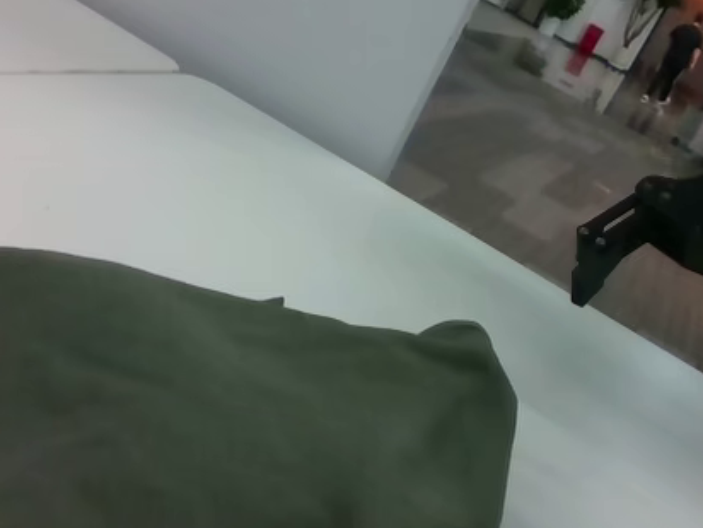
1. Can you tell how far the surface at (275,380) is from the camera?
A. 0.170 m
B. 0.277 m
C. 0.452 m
C.
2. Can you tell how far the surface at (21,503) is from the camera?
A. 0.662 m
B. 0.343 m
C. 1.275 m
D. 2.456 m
B.
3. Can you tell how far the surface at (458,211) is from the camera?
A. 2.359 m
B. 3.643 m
B.
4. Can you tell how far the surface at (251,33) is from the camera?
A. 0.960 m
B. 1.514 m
A.
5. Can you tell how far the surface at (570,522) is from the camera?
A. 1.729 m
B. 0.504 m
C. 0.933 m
B.
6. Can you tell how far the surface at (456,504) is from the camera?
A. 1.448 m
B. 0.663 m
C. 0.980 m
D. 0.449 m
D.
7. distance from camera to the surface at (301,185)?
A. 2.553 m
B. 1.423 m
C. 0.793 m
C.
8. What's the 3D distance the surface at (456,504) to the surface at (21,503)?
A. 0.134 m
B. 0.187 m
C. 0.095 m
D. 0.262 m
B.
